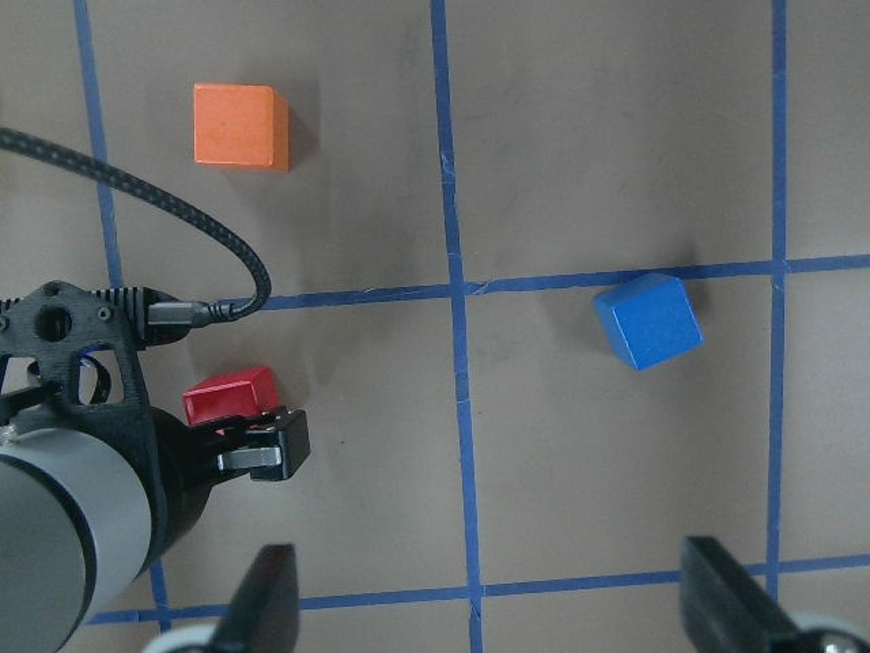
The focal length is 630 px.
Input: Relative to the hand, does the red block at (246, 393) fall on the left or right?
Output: left
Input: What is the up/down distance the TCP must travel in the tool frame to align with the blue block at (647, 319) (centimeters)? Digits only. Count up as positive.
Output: +3.9
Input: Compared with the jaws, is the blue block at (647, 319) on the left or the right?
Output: right
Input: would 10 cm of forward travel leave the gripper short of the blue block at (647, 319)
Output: Yes
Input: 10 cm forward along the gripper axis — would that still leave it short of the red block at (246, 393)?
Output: Yes
